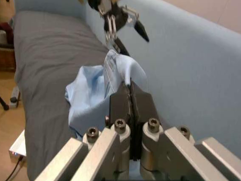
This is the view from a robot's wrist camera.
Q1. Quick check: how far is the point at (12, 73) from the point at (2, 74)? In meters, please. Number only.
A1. 0.074

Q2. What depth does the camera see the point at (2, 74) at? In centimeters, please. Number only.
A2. 119.4

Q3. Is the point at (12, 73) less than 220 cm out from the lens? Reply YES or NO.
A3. YES

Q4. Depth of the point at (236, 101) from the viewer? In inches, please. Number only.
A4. 19.9

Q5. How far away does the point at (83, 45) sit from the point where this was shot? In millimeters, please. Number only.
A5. 934

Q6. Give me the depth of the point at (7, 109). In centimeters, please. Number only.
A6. 98.4

